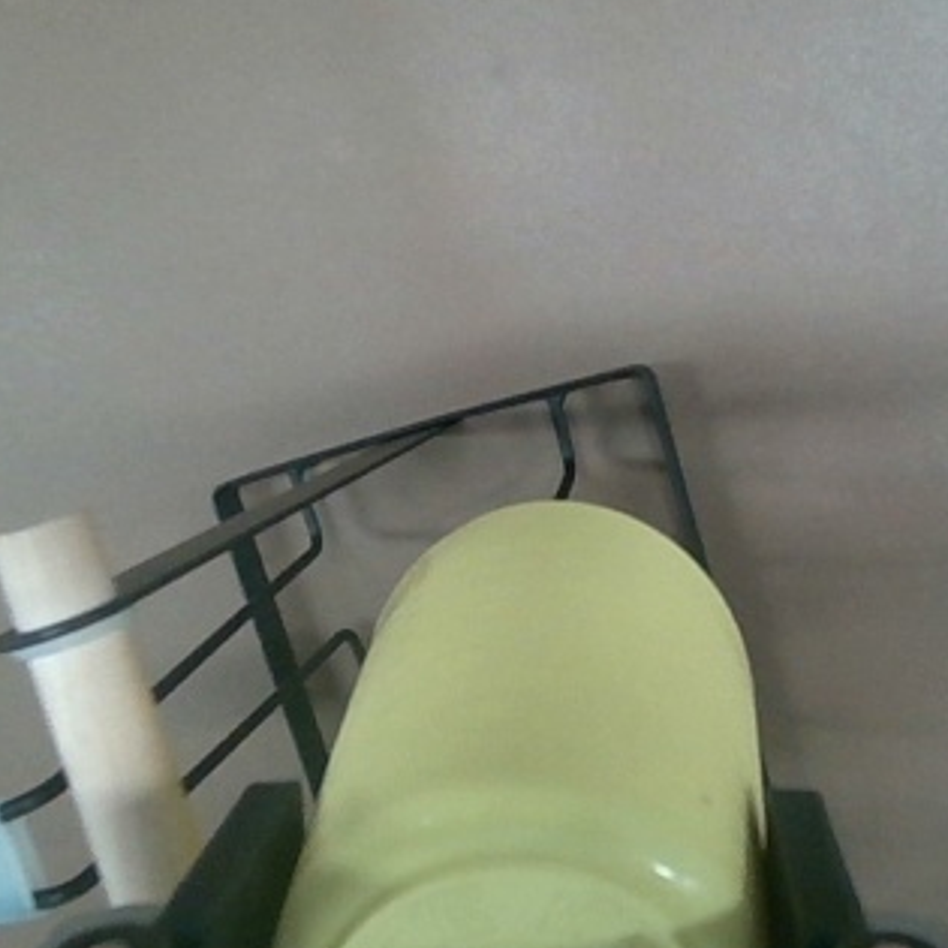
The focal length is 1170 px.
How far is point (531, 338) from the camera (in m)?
0.321
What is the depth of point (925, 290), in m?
0.304
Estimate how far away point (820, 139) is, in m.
0.302
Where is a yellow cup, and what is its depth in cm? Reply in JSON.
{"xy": [522, 940], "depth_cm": 12.8}
